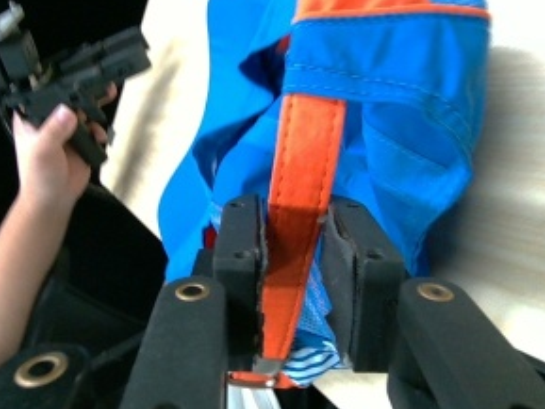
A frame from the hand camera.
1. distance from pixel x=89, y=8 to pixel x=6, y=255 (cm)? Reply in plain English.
The distance from pixel x=89, y=8 to pixel x=6, y=255 is 93.7 cm.
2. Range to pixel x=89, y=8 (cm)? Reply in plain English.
The estimated depth of pixel x=89, y=8 from the camera is 110.2 cm.
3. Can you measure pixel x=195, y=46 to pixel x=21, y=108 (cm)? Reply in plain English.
From pixel x=195, y=46 to pixel x=21, y=108 it is 17.0 cm.
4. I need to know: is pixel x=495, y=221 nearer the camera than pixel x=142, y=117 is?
yep
